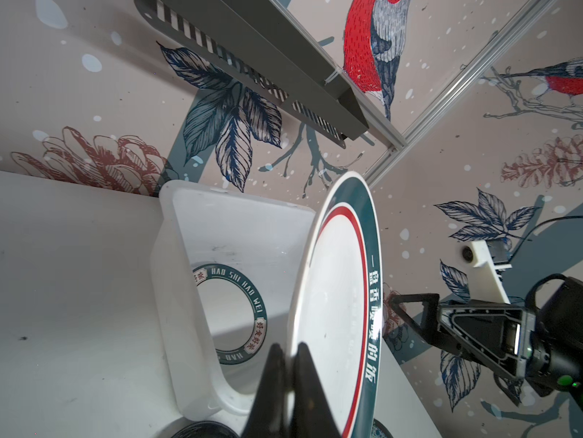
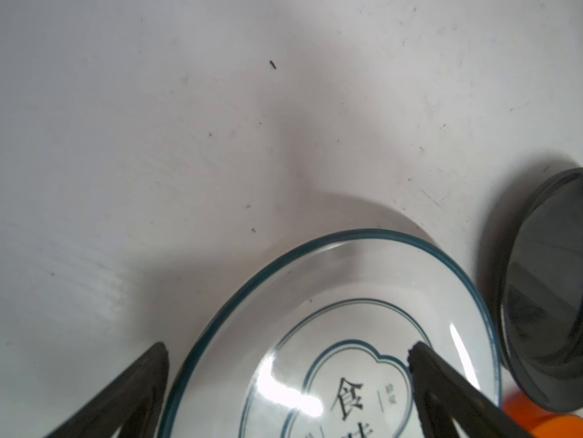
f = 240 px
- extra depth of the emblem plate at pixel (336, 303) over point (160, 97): 2.4 centimeters
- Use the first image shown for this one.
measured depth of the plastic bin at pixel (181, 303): 30.6 centimeters
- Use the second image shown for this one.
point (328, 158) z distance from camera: 12.3 centimeters
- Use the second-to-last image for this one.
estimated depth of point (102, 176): 47.1 centimeters
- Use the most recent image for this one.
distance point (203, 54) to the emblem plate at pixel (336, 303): 12.3 centimeters
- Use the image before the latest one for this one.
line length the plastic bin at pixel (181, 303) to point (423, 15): 73.0 centimeters
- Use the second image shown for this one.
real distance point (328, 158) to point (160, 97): 7.9 centimeters
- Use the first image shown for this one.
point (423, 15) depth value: 55.4 centimeters
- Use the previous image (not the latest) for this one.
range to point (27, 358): 27.1 centimeters
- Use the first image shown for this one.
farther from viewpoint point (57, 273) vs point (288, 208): Point (288, 208)
